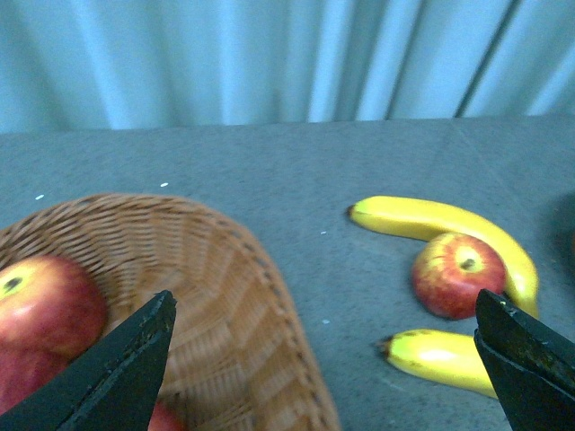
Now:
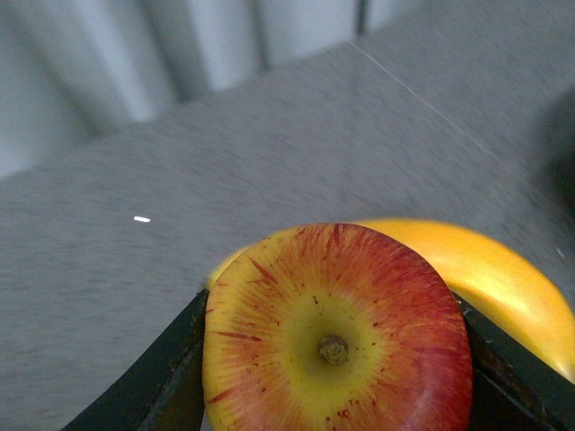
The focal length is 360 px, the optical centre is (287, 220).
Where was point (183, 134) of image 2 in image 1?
[336, 136]
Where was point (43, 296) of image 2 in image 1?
[250, 189]
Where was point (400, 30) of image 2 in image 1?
[483, 123]
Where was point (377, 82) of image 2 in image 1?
[461, 147]
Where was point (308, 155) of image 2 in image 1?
[409, 171]
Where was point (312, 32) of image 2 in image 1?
[427, 106]
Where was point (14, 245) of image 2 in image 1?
[234, 160]
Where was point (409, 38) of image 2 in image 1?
[488, 129]
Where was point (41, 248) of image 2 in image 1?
[249, 166]
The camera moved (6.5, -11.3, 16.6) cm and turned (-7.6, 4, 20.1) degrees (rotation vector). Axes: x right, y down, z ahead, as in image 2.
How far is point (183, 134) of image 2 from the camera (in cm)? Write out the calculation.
In image 1: (336, 136)
Lens distortion: small
Without the rotation = (336, 136) rotated by (7.6, -4, -20.1) degrees = (271, 77)
Disparity in x = 271 - 183 = 88 px
Pixels from centre = 271 - 287 = -16 px
Depth = (focal length * move right - pixels from centre * move ahead) / disparity = (360 * 6.5 - (-16) * 16.6) / 88 = (2340 - (-265.6)) / 88 = 2605.6 / 88 = 29.6 cm
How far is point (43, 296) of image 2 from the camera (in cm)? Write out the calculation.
In image 1: (250, 189)
Lens distortion: small
Without the rotation = (250, 189) rotated by (7.6, -4, -20.1) degrees = (207, 160)
Disparity in x = 207 - 43 = 164 px
Pixels from centre = 207 - 287 = -80 px
Depth = (focal length * move right - pixels from centre * move ahead) / disparity = (360 * 6.5 - (-80) * 16.6) / 164 = (2340 - (-1328)) / 164 = 3668 / 164 = 22.4 cm
